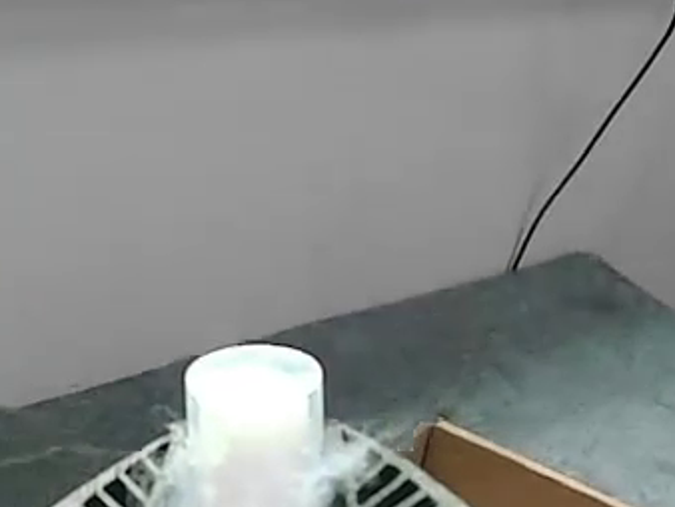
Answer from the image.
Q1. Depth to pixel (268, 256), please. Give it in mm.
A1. approx. 578mm

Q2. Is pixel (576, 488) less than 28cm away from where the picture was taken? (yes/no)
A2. no

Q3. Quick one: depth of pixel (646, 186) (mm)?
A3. approx. 809mm

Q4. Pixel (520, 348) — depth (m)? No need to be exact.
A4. approx. 0.64m

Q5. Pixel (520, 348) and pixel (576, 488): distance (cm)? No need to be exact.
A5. approx. 20cm

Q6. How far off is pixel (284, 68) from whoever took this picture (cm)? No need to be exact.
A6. approx. 52cm

